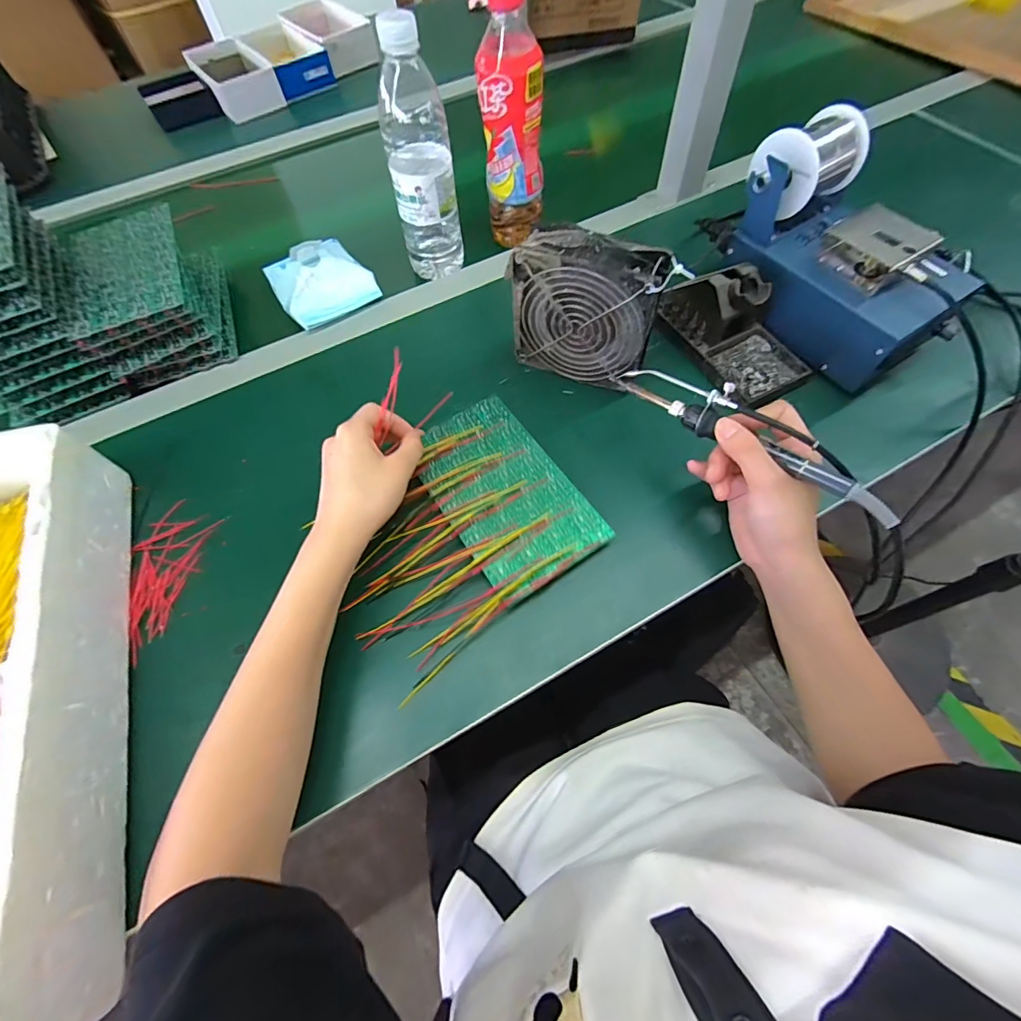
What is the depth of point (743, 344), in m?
0.388
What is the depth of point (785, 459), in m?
0.311
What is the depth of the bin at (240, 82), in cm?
75.7
